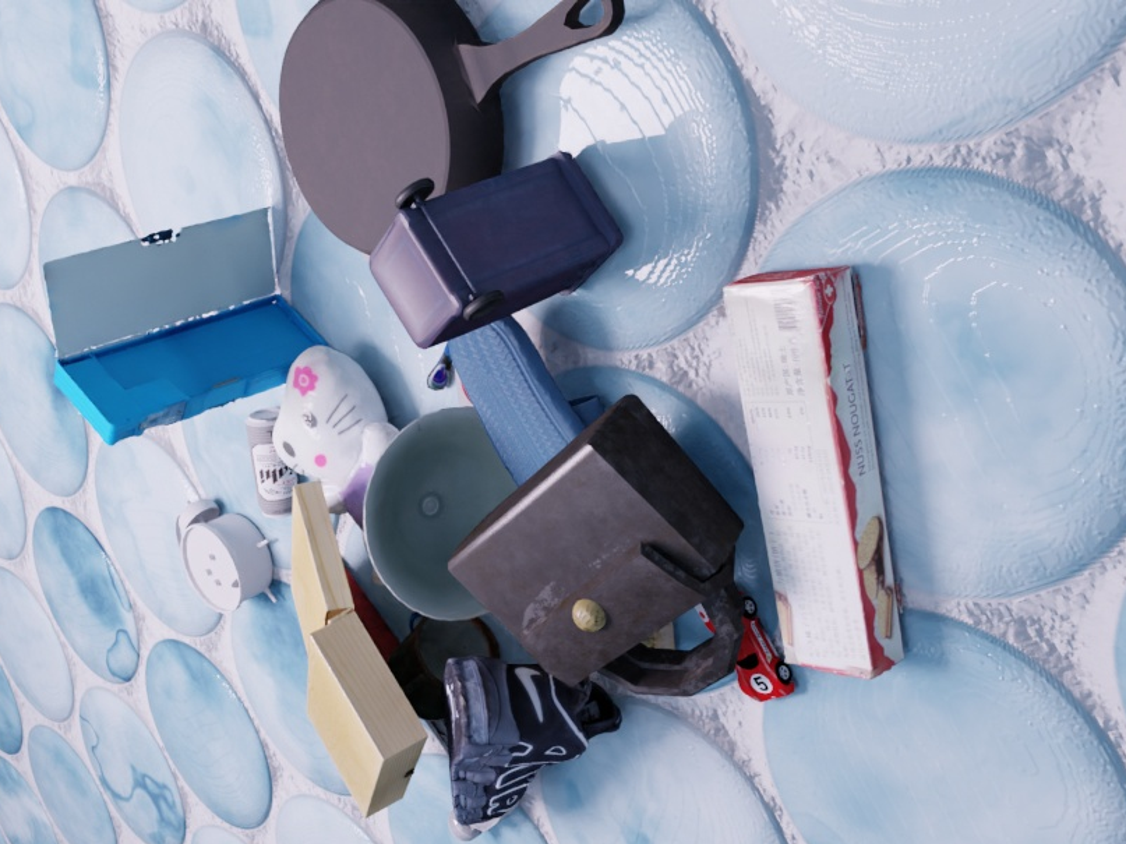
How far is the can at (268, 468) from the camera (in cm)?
130.2
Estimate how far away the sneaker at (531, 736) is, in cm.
110.5
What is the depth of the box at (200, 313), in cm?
114.7
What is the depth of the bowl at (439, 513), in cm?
105.0
